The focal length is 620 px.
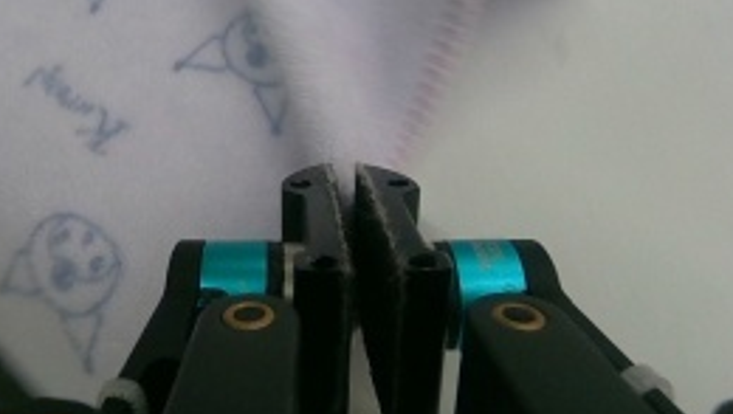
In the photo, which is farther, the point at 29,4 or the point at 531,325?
the point at 29,4

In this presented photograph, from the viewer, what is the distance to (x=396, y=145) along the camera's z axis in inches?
4.96

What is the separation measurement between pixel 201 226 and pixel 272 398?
73 mm

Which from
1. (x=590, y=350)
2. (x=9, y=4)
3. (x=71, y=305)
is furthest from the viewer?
(x=9, y=4)

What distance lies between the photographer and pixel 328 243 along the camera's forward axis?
0.08 meters

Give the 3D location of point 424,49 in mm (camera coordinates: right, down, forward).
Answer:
(11, -32, 125)

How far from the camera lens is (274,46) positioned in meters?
0.13

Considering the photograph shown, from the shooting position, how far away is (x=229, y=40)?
0.431 ft

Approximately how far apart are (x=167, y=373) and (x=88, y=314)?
54 millimetres

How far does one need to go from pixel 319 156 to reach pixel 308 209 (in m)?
0.03

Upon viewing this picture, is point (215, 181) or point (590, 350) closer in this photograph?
point (590, 350)

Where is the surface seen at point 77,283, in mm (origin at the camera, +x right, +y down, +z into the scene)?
(-57, 15, 115)

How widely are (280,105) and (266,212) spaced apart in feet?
0.07

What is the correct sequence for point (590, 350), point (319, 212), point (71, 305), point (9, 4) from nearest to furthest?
point (590, 350) < point (319, 212) < point (71, 305) < point (9, 4)

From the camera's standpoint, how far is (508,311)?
0.244 feet

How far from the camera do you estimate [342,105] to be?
124mm

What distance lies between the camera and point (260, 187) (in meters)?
0.13

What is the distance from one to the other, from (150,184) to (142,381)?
65mm

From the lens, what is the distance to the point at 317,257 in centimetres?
8.1

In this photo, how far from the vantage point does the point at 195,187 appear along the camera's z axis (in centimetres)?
12.5

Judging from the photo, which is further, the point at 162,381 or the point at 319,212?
the point at 319,212

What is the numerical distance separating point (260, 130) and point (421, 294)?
0.205 ft

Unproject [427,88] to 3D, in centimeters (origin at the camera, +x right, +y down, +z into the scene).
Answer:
(1.2, -2.3, 12.4)
